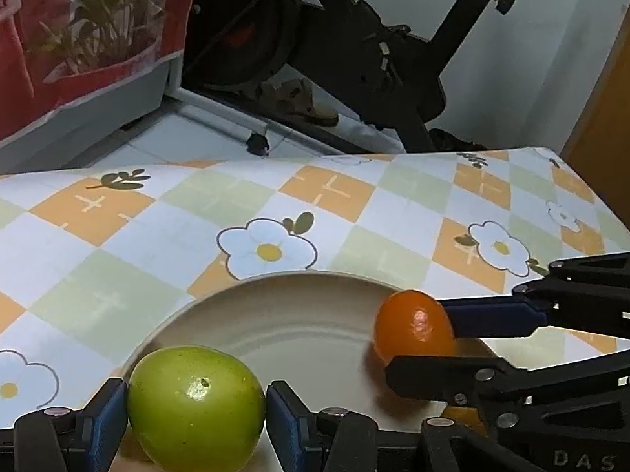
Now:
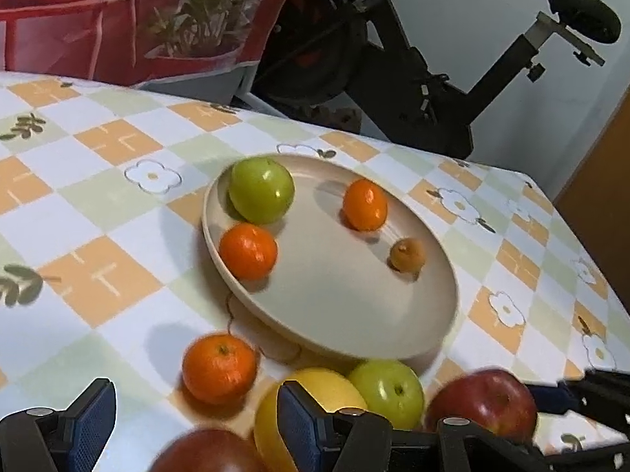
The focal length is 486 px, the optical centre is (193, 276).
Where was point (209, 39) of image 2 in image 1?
[117, 41]
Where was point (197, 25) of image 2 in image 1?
[99, 29]
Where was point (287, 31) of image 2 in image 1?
[209, 9]
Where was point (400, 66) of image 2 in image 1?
[349, 25]
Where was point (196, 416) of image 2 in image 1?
out of view
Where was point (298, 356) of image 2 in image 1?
out of view
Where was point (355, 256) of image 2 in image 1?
hidden
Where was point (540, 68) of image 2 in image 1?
out of view
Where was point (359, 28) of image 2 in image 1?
out of view
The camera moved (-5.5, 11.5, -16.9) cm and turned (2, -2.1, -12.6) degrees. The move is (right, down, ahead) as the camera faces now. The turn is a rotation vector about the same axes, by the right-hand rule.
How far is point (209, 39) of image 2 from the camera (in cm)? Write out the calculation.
Same point in image 1: (117, 41)
Lens distortion: too large to triangulate
Depth ≈ 110.6 cm
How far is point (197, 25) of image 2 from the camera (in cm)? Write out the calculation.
Same point in image 1: (99, 29)
Lens distortion: too large to triangulate
Depth ≈ 104.4 cm
